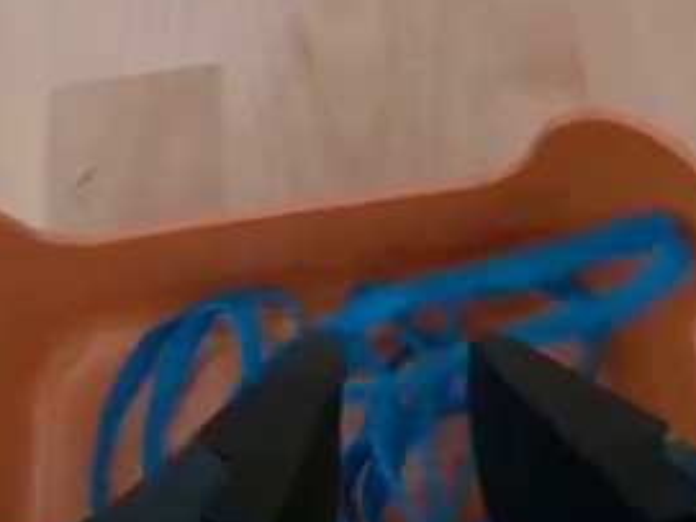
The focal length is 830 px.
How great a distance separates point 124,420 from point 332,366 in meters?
0.107

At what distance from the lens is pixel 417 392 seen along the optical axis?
0.179 meters

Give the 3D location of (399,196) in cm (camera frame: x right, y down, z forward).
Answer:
(1.0, -1.3, 16.3)

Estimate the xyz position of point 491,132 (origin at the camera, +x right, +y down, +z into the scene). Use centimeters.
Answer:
(3.5, -3.2, 20.5)

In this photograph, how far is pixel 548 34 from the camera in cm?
21.2

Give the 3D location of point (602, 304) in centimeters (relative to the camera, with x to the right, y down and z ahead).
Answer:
(4.9, 0.8, 16.2)

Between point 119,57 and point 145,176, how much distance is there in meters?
0.037

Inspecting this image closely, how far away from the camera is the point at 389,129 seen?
20.8 centimetres

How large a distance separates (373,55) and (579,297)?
8.4 cm

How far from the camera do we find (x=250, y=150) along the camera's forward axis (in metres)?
0.211

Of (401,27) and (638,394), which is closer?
(638,394)

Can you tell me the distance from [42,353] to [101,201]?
43mm

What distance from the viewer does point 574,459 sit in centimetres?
7.4

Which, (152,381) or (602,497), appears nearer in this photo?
(602,497)

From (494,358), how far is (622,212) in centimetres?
6.3

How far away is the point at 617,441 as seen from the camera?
75 mm

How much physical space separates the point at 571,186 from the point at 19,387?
12.6 centimetres

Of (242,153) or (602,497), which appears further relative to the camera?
(242,153)

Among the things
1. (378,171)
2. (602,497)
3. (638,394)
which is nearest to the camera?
(602,497)

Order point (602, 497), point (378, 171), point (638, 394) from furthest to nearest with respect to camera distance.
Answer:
1. point (378, 171)
2. point (638, 394)
3. point (602, 497)

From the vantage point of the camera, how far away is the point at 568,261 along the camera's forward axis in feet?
0.532

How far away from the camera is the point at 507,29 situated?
0.700 ft

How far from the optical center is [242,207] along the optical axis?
0.677 feet
